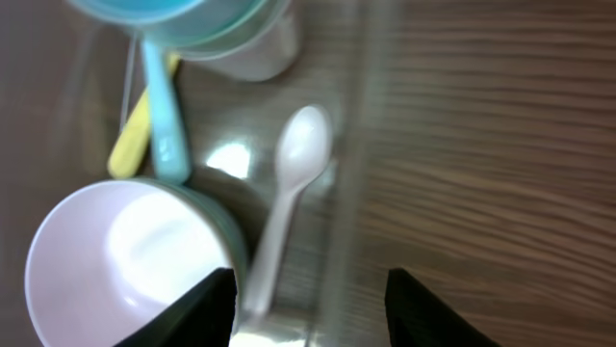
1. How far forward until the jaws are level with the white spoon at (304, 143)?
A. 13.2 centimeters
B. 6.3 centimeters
A
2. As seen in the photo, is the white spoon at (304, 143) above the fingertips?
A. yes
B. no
A
